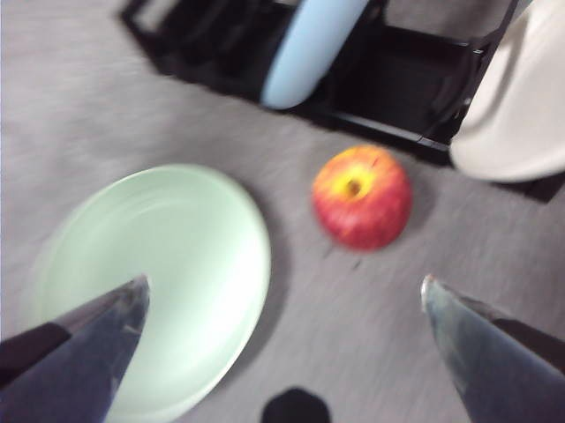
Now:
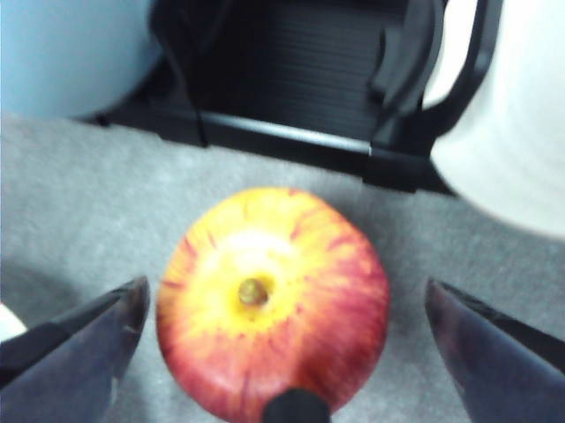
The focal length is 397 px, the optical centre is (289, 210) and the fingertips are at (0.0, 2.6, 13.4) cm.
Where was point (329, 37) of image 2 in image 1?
[412, 77]
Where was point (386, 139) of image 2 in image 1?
[428, 134]
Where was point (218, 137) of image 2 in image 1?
[343, 125]
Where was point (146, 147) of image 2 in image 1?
[302, 127]
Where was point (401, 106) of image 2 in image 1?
[441, 118]
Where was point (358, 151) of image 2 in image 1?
[413, 139]
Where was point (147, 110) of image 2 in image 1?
[309, 108]
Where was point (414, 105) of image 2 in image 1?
[448, 118]
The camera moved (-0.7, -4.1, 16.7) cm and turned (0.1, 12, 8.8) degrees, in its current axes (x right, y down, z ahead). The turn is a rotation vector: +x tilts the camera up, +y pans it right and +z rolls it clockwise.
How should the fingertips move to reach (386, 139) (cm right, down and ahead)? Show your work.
Same point in image 1: (428, 134)
Lens distortion: small
With the camera's turn undone = (428, 134) rotated by (-0.1, -12, -8.8) degrees = (328, 125)
Shift in x = 328 - 386 = -58 px
Pixels from centre = 328 - 289 = 39 px
Depth = (focal length × move right - pixels from centre × move ahead) / shift = (397 × (-0.7) - 39 × 16.7) / (-58) = (-277.9 - 651.3) / (-58) = -929.2 / (-58) = 16.0 cm
Right of the camera = (x - centre x) × depth / focal length = (386 - 289) × 16.0 / 397 = 3.9 cm
Down from the camera = (y - centre y) × depth / focal length = (139 - 210) × 16.0 / 397 = -2.9 cm
Offset = (right, down, depth) - fingertips = (3.9, -2.9, 16.0) - (0.0, 2.6, 13.4) = (3.9, -5.5, 2.6) cm
Would closing now pinch that exact spot? no
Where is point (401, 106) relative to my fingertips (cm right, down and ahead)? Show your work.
Same point in image 1: (441, 118)
Lens distortion: small
With the camera's turn undone = (441, 118) rotated by (-0.1, -12, -8.8) degrees = (337, 109)
Shift in x = 337 - 401 = -64 px
Pixels from centre = 337 - 289 = 48 px
Depth = (focal length × move right - pixels from centre × move ahead) / shift = (397 × (-0.7) - 48 × 16.7) / (-64) = (-277.9 - 801.6) / (-64) = -1079.5 / (-64) = 16.9 cm
Right of the camera = (x - centre x) × depth / focal length = (401 - 289) × 16.9 / 397 = 4.8 cm
Down from the camera = (y - centre y) × depth / focal length = (106 - 210) × 16.9 / 397 = -4.4 cm
Offset = (right, down, depth) - fingertips = (4.8, -4.4, 16.9) - (0.0, 2.6, 13.4) = (4.8, -7.0, 3.5) cm
Would closing now pinch that exact spot? no
